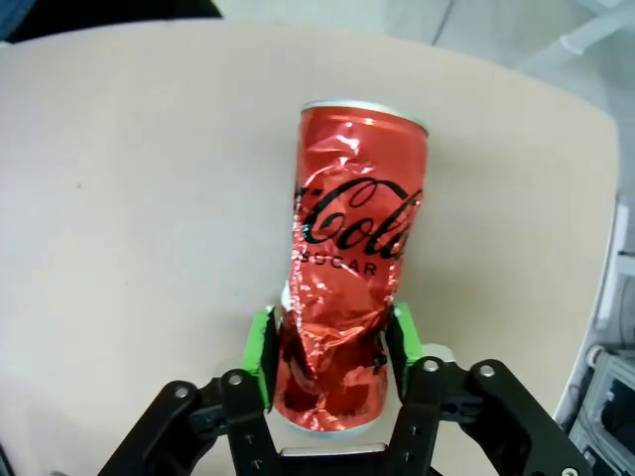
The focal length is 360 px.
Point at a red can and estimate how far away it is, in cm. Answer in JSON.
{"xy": [362, 151], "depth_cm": 11.3}
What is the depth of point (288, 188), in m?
0.157
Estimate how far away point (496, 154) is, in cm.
15.2
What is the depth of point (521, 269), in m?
0.158
